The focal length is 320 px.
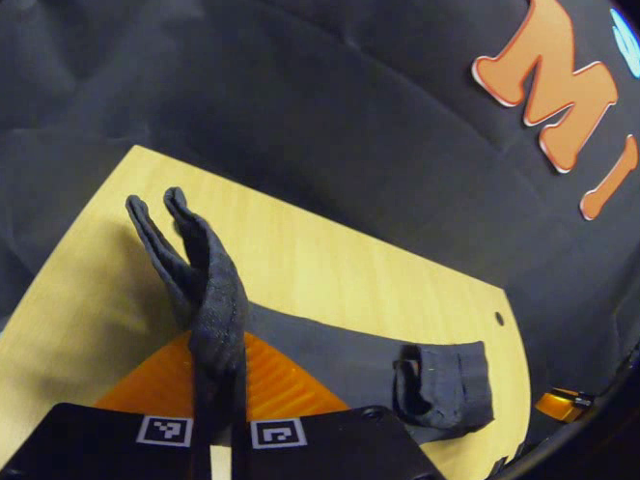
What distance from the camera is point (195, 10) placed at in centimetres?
31.8

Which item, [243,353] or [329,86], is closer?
[243,353]

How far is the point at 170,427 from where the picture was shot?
64 mm

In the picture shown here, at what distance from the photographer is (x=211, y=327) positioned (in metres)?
0.124

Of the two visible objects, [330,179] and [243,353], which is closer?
[243,353]

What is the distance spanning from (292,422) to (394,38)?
0.524 metres

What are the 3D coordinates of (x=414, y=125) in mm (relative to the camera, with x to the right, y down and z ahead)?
(182, -218, 502)

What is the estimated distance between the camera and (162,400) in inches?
3.14

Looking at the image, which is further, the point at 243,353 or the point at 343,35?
the point at 343,35

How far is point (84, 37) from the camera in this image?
28.7cm

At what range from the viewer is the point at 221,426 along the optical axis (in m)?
0.078

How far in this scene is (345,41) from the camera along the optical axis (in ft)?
1.270

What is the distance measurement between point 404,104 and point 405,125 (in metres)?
0.043

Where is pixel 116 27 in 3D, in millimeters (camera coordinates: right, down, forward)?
(-294, -389, 299)

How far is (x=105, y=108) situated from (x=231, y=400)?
22.83 inches

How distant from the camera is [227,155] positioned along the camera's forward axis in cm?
54.2

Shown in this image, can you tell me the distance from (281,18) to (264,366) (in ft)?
1.618
